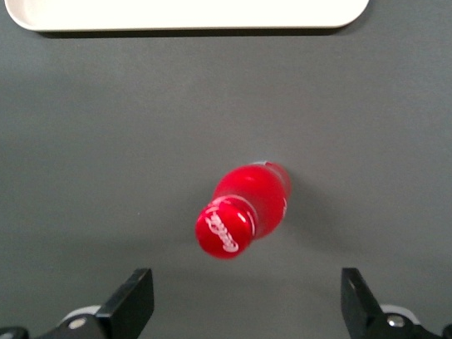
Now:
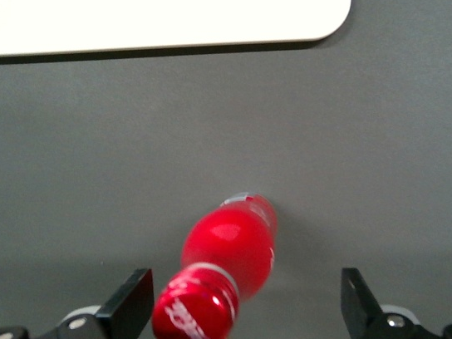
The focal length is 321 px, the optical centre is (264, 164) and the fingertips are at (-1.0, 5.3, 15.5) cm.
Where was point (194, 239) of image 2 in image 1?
[224, 183]
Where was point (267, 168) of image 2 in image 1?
[285, 140]
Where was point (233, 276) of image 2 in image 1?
[254, 208]
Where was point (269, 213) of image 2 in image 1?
[285, 177]
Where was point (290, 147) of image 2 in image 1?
[307, 123]
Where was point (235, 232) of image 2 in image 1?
[258, 179]
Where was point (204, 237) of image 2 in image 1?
[233, 181]
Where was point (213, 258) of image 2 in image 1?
[241, 194]
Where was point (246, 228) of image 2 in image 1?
[266, 179]
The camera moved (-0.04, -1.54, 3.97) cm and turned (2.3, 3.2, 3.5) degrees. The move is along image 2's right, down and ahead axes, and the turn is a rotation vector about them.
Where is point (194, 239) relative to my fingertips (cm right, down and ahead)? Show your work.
In image 1: (224, 183)
Lens distortion: small
Without the rotation = (224, 183) rotated by (-2.3, -3.2, -3.5) degrees = (207, 199)
Shift in y = 199 - 239 = -40 px
Pixels from centre = 199 - 164 = 35 px
Depth = (focal length × move down - pixels from centre × move ahead) / shift = (321 × (-1.54) - 35 × 3.97) / (-40) = (-494.34 - 138.95) / (-40) = -633.29 / (-40) = 15.8 cm
Right of the camera = (x - centre x) × depth / focal length = (194 - 264) × 15.8 / 321 = -3.4 cm
Down from the camera = (y - centre y) × depth / focal length = (239 - 164) × 15.8 / 321 = 3.7 cm
From the fingertips = (right, down, depth) - fingertips = (-3.4, 3.7, 15.8) - (-1.0, 5.3, 15.5) = (-2.4, -1.6, 0.3) cm
Is that point where the fingertips would close? maybe
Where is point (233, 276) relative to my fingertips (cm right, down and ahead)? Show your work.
In image 1: (254, 208)
Lens distortion: small
Without the rotation = (254, 208) rotated by (-2.3, -3.2, -3.5) degrees = (239, 222)
Shift in y = 222 - 276 = -54 px
Pixels from centre = 222 - 164 = 58 px
Depth = (focal length × move down - pixels from centre × move ahead) / shift = (321 × (-1.54) - 58 × 3.97) / (-54) = (-494.34 - 230.26) / (-54) = -724.6 / (-54) = 13.4 cm
Right of the camera = (x - centre x) × depth / focal length = (233 - 264) × 13.4 / 321 = -1.3 cm
Down from the camera = (y - centre y) × depth / focal length = (276 - 164) × 13.4 / 321 = 4.7 cm
From the fingertips = (right, down, depth) - fingertips = (-1.3, 4.7, 13.4) - (-1.0, 5.3, 15.5) = (-0.3, -0.6, -2.1) cm
Is that point where the fingertips would close? yes
